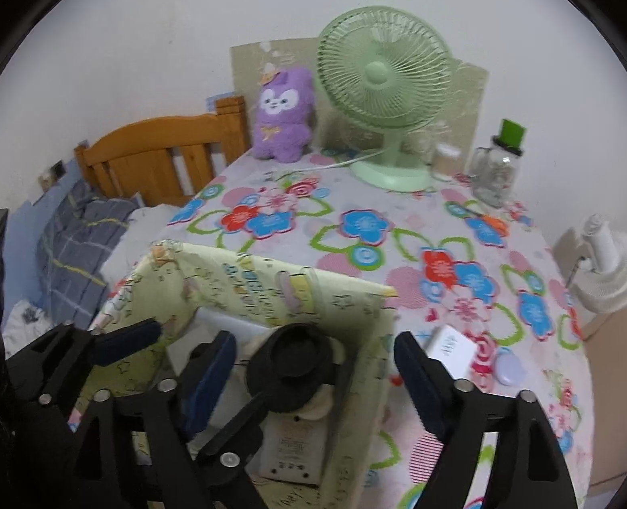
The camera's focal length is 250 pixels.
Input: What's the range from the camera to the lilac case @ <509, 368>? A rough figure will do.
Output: About 18 cm
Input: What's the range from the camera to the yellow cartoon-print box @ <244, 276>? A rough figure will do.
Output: About 18 cm
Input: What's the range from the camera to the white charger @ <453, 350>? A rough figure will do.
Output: About 19 cm
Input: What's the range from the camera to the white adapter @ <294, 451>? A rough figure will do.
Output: About 13 cm
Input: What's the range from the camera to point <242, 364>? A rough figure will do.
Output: About 17 cm
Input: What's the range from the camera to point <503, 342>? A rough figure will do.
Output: About 21 cm
